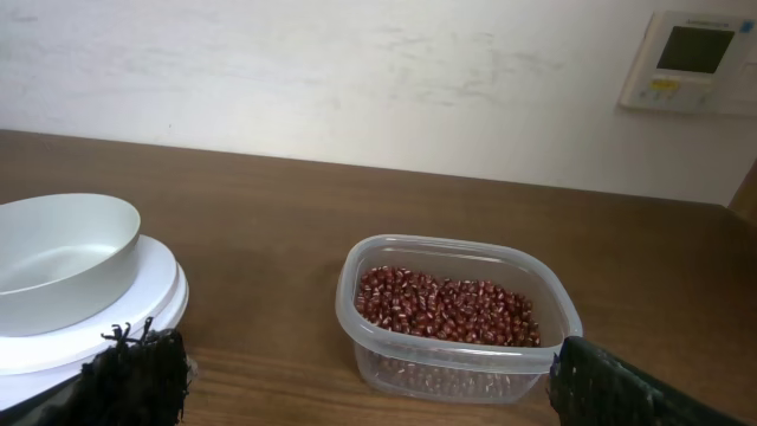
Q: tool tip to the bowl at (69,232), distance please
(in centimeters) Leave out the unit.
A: 32.6
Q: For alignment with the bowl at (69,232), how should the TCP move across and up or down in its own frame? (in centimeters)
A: left by 24.9; down by 7.1
